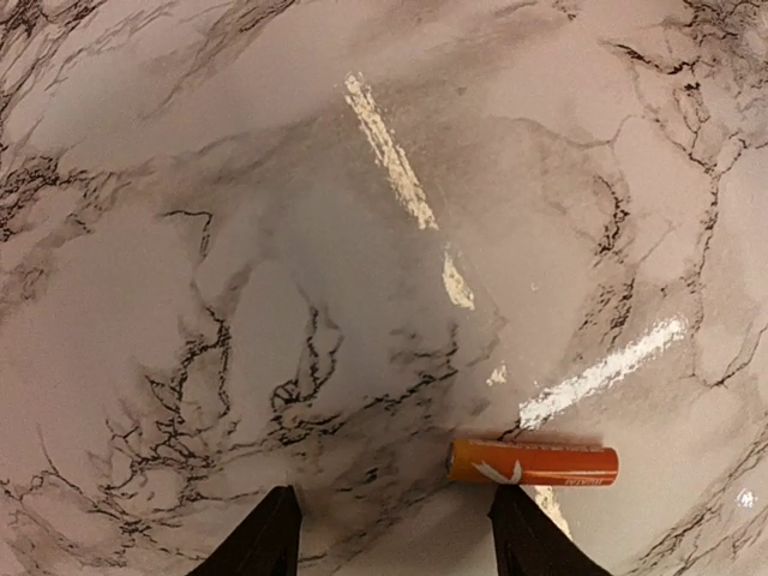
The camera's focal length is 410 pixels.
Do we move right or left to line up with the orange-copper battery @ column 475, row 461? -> With the gripper as reference, the orange-copper battery sits to the right.
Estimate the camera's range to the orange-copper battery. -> The range from the camera to the orange-copper battery is 8.8 cm.
